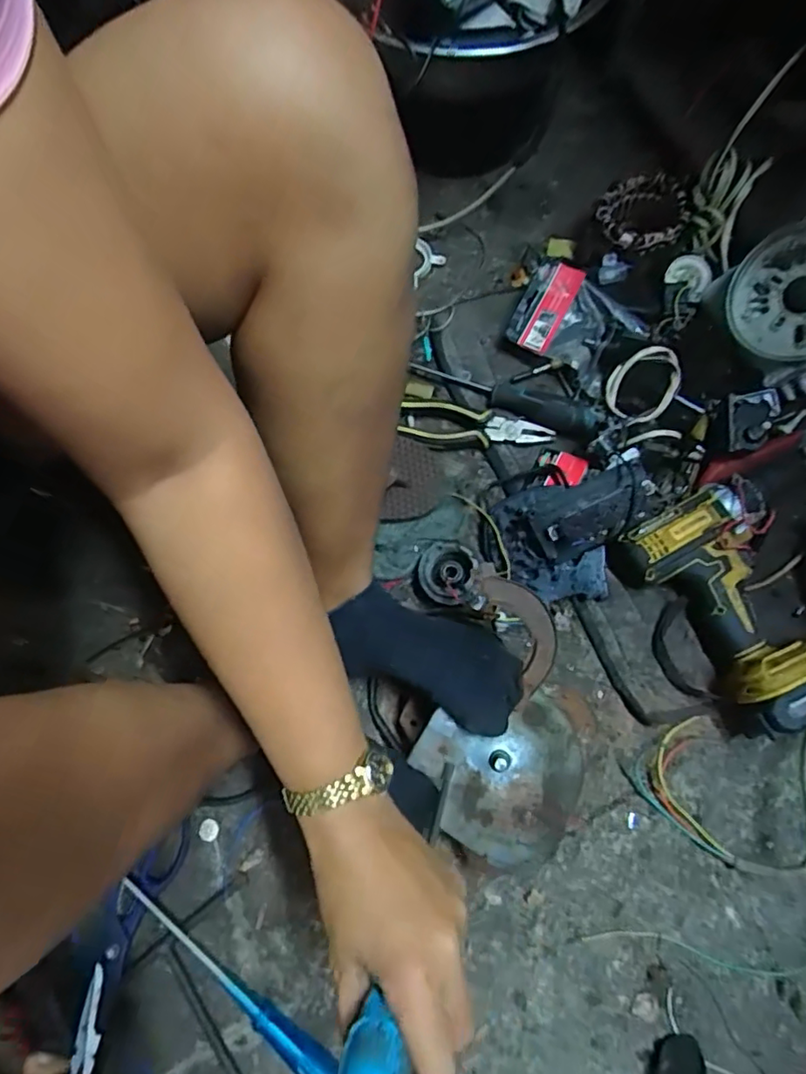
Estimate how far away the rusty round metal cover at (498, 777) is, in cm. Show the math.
Edges: (408, 762), (584, 762)
Physical size ≈ 14.0 cm
Size in the image = 584 - 408 = 176 px
Focal length ≈ 580 px
Depth = focal length * physical size / size in the image = 580 * 14.0 / 176 = 46.1 cm
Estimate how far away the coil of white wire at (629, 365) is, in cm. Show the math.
Edges: (646, 347), (646, 423)
Physical size ≈ 7.5 cm
Size in the image = 423 - 347 = 76 px
Depth = focal length * physical size / size in the image = 580 * 7.5 / 76 = 57.2 cm
